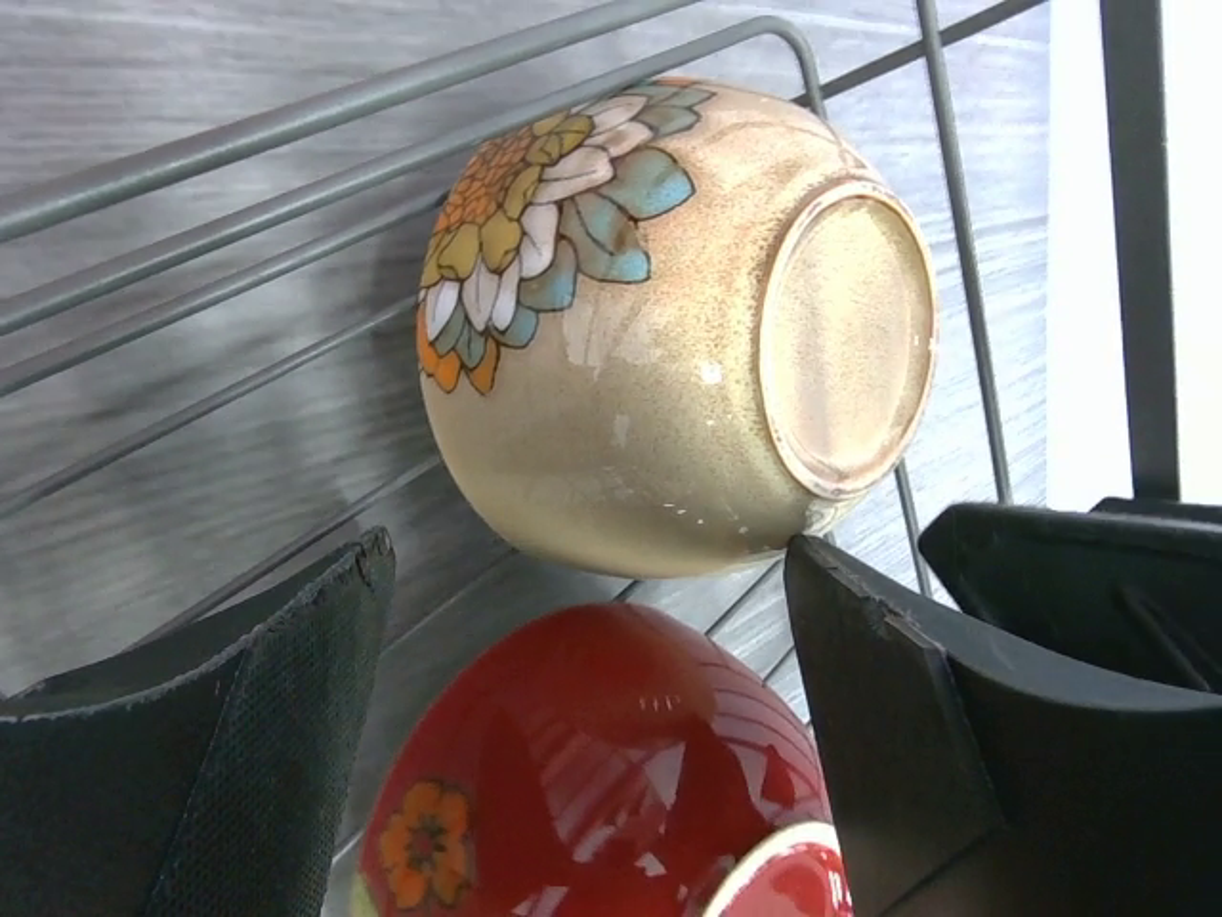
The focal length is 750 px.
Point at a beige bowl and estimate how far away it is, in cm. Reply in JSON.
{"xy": [676, 323], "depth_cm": 11.8}
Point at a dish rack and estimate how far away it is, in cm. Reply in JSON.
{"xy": [58, 201], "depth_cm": 12.9}
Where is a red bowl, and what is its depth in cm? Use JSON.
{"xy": [608, 768], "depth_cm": 14.0}
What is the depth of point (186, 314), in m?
0.14
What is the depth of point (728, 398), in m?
0.12
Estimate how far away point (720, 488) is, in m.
0.13
